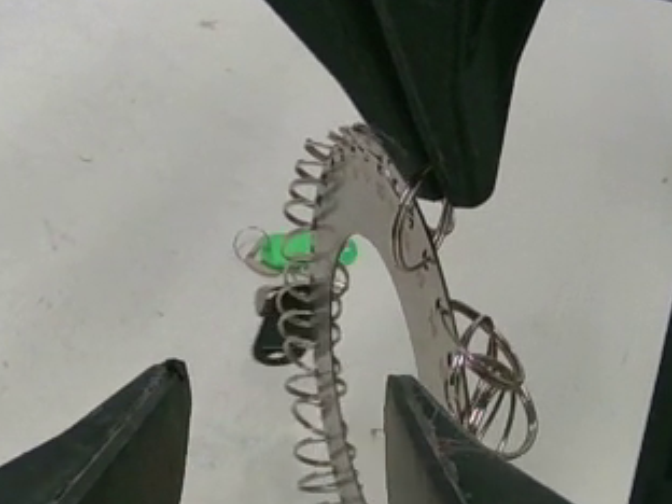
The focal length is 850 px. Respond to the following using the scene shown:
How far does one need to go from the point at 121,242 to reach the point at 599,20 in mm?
369

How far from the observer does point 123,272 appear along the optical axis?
0.411 meters

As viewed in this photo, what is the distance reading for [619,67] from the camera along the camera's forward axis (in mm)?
558

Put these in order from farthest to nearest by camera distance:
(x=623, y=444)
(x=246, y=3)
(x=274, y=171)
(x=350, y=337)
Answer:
(x=246, y=3), (x=274, y=171), (x=350, y=337), (x=623, y=444)

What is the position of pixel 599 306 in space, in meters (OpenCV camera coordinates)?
(0.129, 0.027, 0.419)

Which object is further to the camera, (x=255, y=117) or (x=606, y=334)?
(x=255, y=117)

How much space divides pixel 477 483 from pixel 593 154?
43.4cm

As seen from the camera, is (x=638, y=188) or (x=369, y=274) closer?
(x=369, y=274)

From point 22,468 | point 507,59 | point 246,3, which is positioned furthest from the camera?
point 246,3

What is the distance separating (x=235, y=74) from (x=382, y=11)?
403 mm

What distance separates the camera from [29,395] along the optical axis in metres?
0.360

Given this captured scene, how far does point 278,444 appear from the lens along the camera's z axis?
354 millimetres

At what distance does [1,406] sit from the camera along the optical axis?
35.5 centimetres

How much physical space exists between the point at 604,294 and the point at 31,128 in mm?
323

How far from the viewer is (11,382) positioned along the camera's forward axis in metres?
0.363

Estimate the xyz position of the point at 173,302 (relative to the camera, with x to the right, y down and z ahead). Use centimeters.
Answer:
(-7.7, 2.4, 40.0)

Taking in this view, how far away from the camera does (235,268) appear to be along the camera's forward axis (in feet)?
1.372

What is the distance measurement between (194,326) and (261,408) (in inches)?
2.15

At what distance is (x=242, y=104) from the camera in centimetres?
50.4

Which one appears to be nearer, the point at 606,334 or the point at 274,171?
the point at 606,334

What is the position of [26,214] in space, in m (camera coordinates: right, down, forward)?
(-0.159, -0.019, 0.433)

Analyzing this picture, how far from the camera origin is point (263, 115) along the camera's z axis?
0.499 metres

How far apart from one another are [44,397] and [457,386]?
0.806ft
